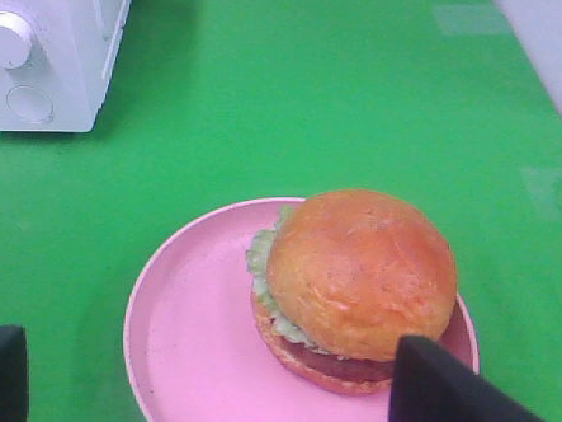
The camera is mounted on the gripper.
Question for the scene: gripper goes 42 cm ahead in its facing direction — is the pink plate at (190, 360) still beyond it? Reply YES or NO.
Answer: NO
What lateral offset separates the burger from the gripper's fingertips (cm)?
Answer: 7 cm right
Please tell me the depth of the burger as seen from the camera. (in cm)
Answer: Approximately 32 cm
